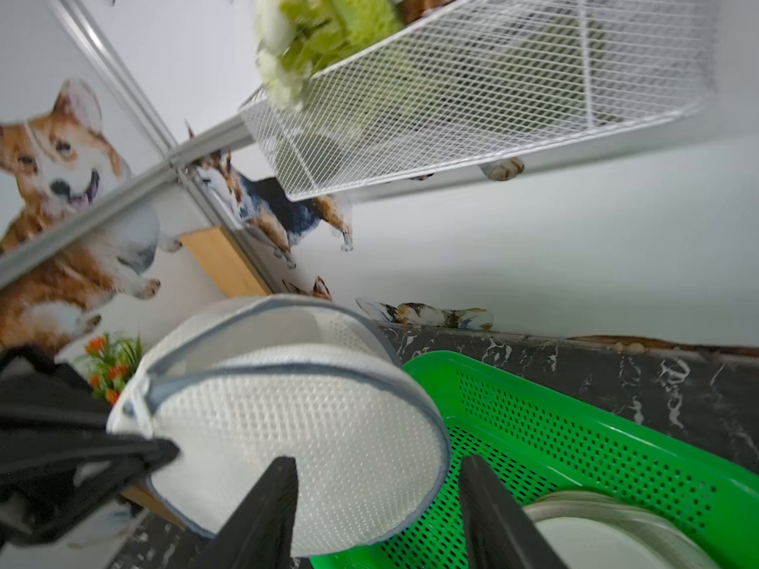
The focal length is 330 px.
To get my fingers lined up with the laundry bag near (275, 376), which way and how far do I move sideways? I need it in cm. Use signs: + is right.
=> -4.5
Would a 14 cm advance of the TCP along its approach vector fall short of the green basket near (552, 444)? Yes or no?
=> yes
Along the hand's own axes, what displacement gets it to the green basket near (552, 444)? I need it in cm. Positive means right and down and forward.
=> +19.1, +22.7, +19.4
